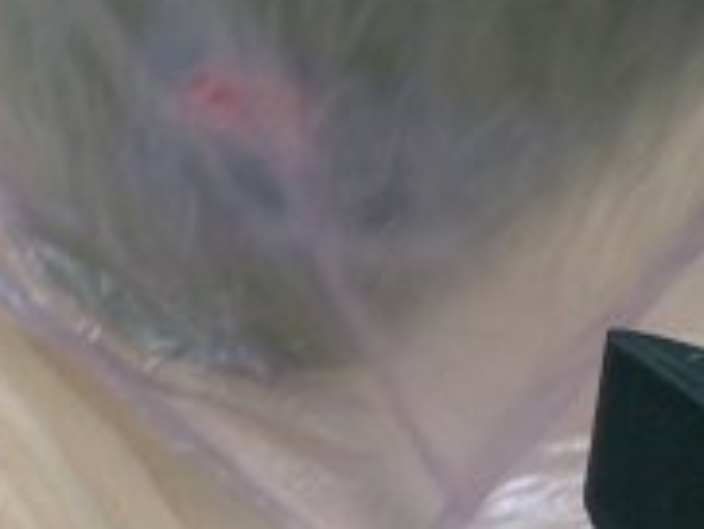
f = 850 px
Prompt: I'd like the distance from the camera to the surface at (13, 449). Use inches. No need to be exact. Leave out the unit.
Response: 8

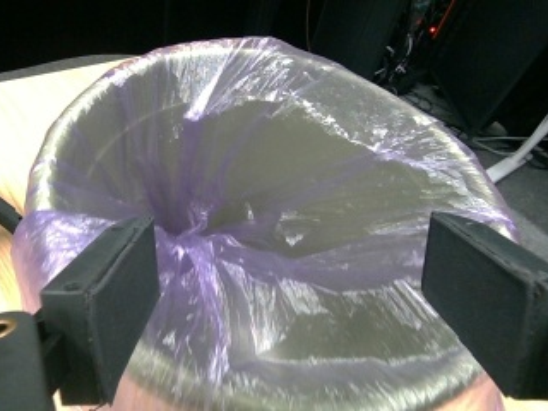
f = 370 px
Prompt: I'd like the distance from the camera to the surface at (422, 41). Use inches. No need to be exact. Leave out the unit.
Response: 71

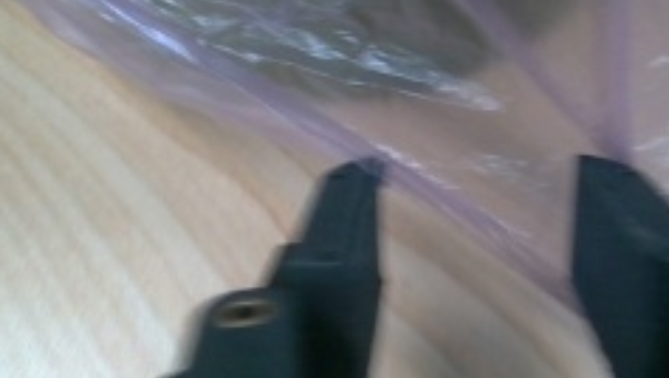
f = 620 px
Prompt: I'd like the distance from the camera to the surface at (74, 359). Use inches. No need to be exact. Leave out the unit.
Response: 5

